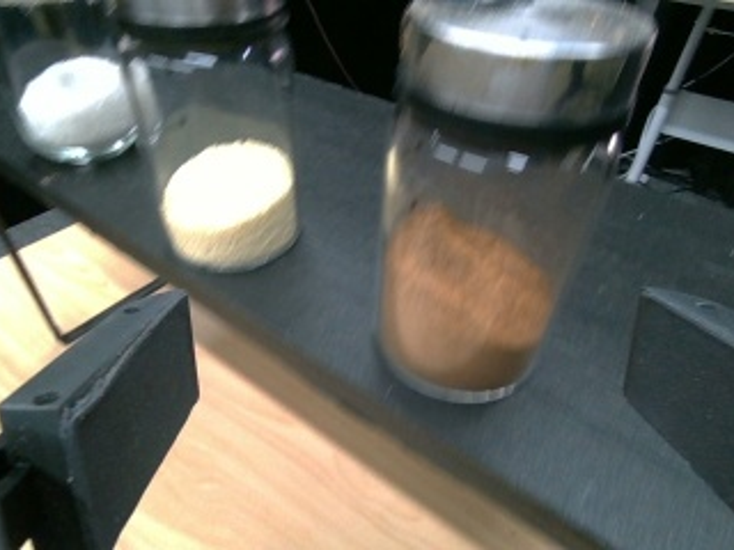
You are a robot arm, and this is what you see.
depth reading for the shelf located at (x=588, y=457) (cm) = 14.0
the shelf located at (x=588, y=457) distance from the surface at (x=703, y=250) (cm) = 13.4
the surface at (x=446, y=44) distance from viewpoint (cm) = 11.3
the surface at (x=129, y=248) z-depth (cm) = 21.4
more distant of the surface at (x=703, y=250) / the brown jar located at (x=475, y=230) = surface at (x=703, y=250)
estimated 3D distance, the surface at (x=237, y=266) to the brown jar located at (x=475, y=230) (cm) = 10.2
distance camera to the surface at (x=237, y=266) (cm) = 19.3
